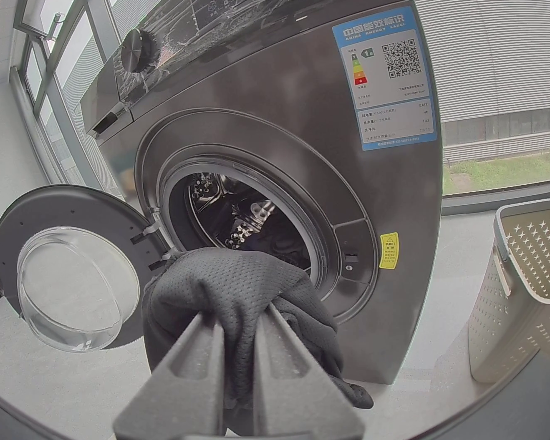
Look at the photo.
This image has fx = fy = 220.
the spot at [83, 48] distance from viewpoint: 97.6 cm
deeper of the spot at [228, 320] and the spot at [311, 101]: the spot at [311, 101]
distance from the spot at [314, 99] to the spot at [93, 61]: 201.8 cm
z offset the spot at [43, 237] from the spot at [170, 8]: 14.2 cm
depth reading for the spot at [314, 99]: 17.4 cm
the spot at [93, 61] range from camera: 102.5 cm
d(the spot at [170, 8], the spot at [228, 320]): 29.3 cm
